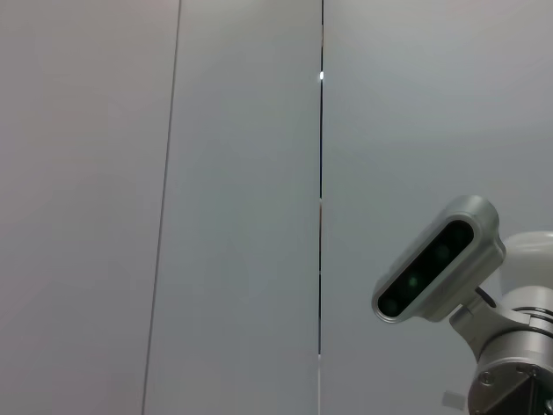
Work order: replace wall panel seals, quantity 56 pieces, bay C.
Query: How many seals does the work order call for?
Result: 56 pieces
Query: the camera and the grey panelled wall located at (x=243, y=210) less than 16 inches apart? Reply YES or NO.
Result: NO.
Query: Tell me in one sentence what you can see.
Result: A silver camera-like device on a robotic joint sticks in from the right, in front of a plain pale grey panelled wall.
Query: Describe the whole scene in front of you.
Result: Most of the view is a smooth, pale grey wall made of large panels with narrow seams between them. At the lower right, a silver device with a dark oval face is mounted at an angle on a metal and white robotic arm. Nothing else stands in front of the wall.
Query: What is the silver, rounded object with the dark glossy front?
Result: It looks like a depth camera mounted on a robotic arm.
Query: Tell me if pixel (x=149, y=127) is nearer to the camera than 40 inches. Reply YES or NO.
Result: YES.
